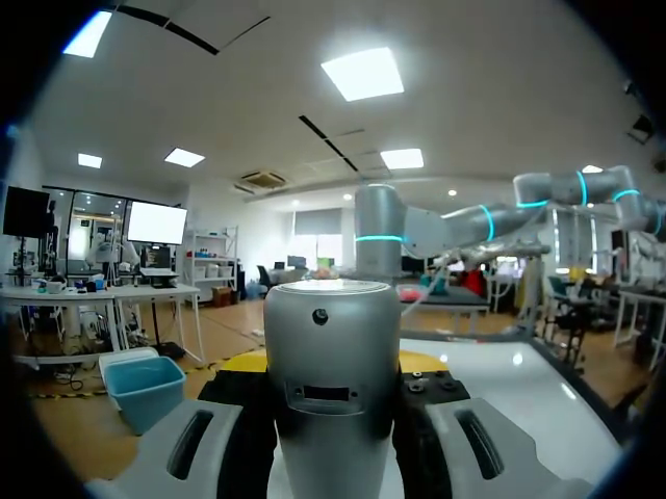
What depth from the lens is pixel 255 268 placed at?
5.28 metres

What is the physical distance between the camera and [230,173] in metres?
3.58

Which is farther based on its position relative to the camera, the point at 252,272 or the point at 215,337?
the point at 252,272

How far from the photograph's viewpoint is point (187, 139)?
87.19 inches

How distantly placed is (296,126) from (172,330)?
122.80 inches

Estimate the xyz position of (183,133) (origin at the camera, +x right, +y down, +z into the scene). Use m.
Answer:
(-2.044, -1.639, 2.038)

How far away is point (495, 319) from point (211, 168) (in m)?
5.64

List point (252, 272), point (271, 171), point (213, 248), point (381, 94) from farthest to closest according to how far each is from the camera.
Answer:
point (252, 272)
point (213, 248)
point (271, 171)
point (381, 94)

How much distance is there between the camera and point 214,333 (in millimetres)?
2462

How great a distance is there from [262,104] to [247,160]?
1.48 meters

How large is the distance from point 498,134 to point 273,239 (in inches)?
214.26

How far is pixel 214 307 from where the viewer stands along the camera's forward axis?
3.71m

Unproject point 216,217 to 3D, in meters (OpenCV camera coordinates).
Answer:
(-2.742, -0.893, 4.406)

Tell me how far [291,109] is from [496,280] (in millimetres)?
4655

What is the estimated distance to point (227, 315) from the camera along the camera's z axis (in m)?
3.31

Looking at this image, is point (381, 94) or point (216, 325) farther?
point (216, 325)

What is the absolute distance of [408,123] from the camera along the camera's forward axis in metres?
2.15

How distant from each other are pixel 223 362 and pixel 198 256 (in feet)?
9.04

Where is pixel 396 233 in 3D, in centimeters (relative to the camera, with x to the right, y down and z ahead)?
(11.8, -4.8, 43.0)

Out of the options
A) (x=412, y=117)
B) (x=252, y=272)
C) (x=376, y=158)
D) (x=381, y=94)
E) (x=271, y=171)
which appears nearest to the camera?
(x=381, y=94)

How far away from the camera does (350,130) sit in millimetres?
2424

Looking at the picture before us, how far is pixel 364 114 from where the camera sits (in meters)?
2.09

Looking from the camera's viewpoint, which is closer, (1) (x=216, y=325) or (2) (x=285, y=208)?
(1) (x=216, y=325)
